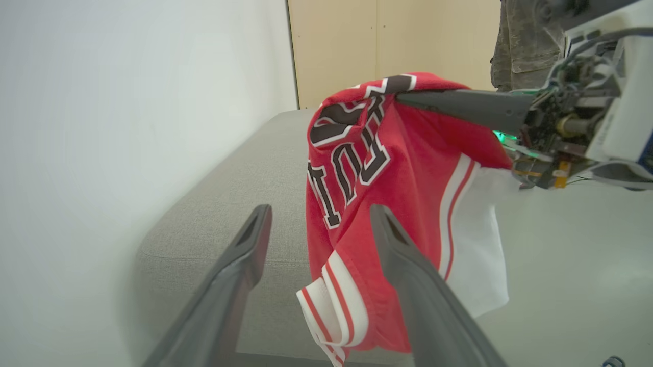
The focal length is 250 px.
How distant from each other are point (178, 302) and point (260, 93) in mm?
890

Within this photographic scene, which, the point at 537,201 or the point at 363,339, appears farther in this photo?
the point at 537,201

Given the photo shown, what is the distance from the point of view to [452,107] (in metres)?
0.15

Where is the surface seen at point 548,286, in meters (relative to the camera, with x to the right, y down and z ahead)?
(0.658, 0.325, 0.714)

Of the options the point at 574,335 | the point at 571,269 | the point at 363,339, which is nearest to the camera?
the point at 363,339

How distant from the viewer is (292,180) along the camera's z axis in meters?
0.56

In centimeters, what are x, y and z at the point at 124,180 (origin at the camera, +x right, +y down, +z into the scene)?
(-39.8, 0.8, 49.0)

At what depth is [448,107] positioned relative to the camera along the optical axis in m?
0.15

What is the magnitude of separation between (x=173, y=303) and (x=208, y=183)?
26.7 centimetres

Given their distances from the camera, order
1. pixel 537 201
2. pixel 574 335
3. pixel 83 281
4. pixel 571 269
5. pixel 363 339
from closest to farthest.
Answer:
pixel 363 339 < pixel 83 281 < pixel 574 335 < pixel 571 269 < pixel 537 201

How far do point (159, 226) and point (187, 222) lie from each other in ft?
0.21

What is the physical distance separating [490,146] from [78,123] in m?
0.57

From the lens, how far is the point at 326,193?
0.17 m

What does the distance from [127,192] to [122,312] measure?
24.0cm

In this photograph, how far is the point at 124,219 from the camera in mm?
489

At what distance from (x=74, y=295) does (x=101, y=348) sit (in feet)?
0.42

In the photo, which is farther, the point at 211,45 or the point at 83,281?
the point at 211,45

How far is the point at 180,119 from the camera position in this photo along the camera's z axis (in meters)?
0.64

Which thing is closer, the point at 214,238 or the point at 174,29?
the point at 214,238

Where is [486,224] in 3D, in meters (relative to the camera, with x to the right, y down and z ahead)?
(0.117, 0.035, 0.181)

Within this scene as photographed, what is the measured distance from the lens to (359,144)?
156 millimetres

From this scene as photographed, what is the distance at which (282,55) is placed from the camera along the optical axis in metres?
1.35

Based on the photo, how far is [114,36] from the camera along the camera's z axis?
455mm
